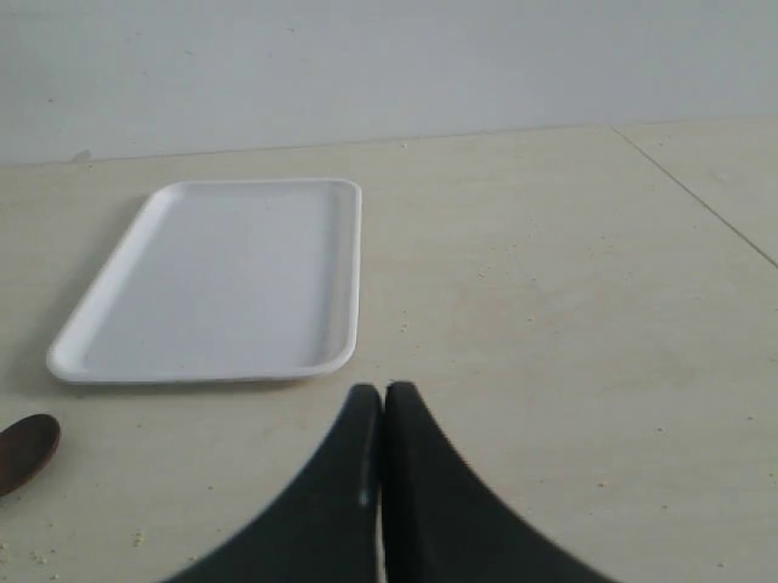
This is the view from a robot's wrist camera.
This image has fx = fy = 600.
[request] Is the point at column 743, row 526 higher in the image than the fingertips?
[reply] no
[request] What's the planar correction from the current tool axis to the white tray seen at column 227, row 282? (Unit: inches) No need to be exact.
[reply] 5 inches to the left; 4 inches down
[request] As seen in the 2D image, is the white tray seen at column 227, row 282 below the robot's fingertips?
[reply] no
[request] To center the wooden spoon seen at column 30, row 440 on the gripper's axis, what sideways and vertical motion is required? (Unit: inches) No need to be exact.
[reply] 7 inches to the left; 5 inches down
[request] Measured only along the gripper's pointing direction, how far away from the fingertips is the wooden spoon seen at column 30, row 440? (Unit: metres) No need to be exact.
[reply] 0.17 metres
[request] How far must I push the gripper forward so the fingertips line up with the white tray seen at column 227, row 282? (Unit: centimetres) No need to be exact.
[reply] 32 centimetres
